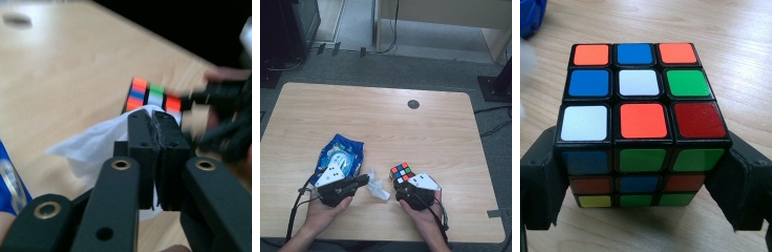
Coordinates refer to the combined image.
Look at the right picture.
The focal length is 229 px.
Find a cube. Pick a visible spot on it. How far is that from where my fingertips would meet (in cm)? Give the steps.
Where the fingertips would meet: at (633, 139), depth ≈ 11.2 cm
Cube: at (641, 126), depth ≈ 6.7 cm
Ahead = object depth - fingertip depth = 6.7 - 11.2 = -4.5 cm
Right of the fingertips ≈ -0.1 cm
Down from the fingertips ≈ -0.6 cm
Total distance = sqrt(ahead^2 + right^2 + down^2) = sqrt((-4.5)^2 + (-0.1)^2 + (-0.6)^2) = 4.5 cm
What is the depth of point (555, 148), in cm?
6.4
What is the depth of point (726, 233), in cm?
10.6
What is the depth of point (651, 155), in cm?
6.7
